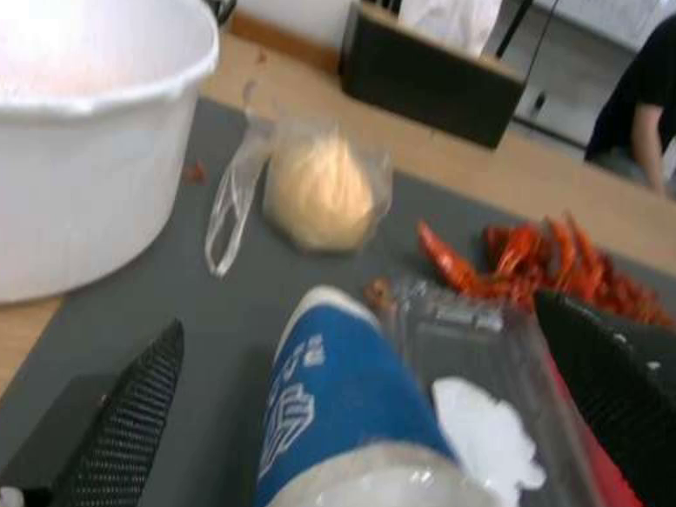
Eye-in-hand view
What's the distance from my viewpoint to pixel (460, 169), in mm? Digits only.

527

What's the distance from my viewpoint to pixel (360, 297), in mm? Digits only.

294

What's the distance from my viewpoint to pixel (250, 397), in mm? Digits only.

218

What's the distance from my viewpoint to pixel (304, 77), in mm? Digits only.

557

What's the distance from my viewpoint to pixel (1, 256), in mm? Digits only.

189

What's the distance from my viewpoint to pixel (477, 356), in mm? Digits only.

281

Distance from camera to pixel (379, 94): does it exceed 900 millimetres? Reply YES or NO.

NO.

